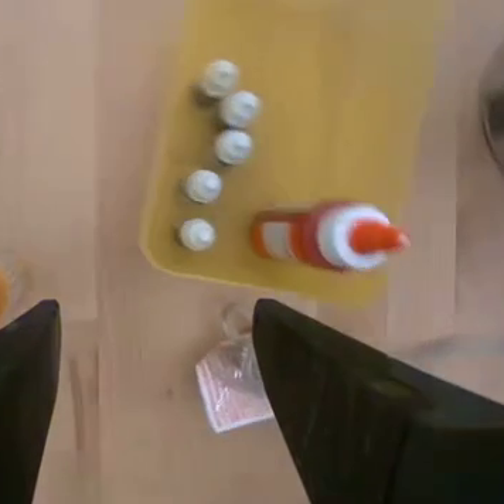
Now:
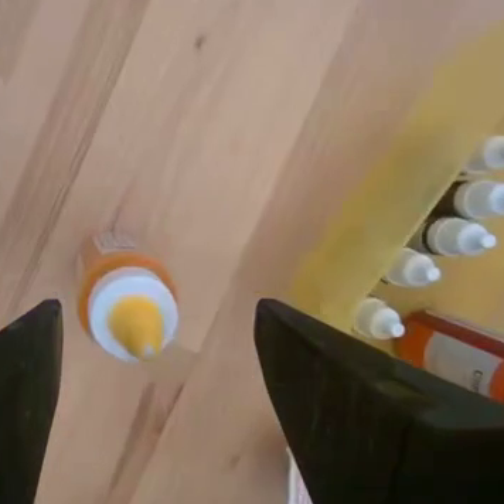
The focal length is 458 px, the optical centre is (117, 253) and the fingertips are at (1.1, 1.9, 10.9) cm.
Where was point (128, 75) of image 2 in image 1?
out of view
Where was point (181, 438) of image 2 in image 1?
[119, 394]
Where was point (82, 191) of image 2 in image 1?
out of view
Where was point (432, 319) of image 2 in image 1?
[263, 213]
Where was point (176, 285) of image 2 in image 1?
[51, 277]
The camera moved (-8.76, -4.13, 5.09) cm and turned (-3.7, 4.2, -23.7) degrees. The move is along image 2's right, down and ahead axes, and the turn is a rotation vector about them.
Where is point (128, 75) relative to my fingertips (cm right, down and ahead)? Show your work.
Match in image 1: out of view, so can't triangulate
Depth by eye ≈ 21.6 cm
Right of the camera = (x − centre x) × depth ÷ focal length = (128 − 117) × 21.6 ÷ 458 = 0.5 cm
Down from the camera = (y − centre y) × depth ÷ focal length = (75 − 253) × 21.6 ÷ 458 = -8.4 cm
From the fingertips = (right, down, depth) − fingertips = (0.5, -8.4, 21.6) − (1.1, 1.9, 10.9) = (-0.6, -10.3, 10.7) cm
Is that point where the fingertips would close? no
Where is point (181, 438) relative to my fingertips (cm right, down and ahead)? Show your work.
Match in image 1: (119, 394)
Lens distortion: small
With the camera's turn undone = (119, 394) rotated by (3.7, -4.2, 23.7) degrees = (36, 346)
Disparity in x = 36 − 181 = -145 px
Pixels from centre = 36 − 117 = -81 px
Depth = (focal length × move right − pixels from centre × move ahead) ÷ disparity = (458 × (-8.76) − (-81) × 5.09) ÷ (-145) = (-4012.08 − (-412.29)) ÷ (-145) = -3599.79 ÷ (-145) = 24.8 cm
Right of the camera = (x − centre x) × depth ÷ focal length = (181 − 117) × 24.8 ÷ 458 = 3.5 cm
Down from the camera = (y − centre y) × depth ÷ focal length = (438 − 253) × 24.8 ÷ 458 = 10.0 cm
From the fingertips = (right, down, depth) − fingertips = (3.5, 10.0, 24.8) − (1.1, 1.9, 10.9) = (2.4, 8.1, 13.9) cm
Is that point where the fingertips would close? no
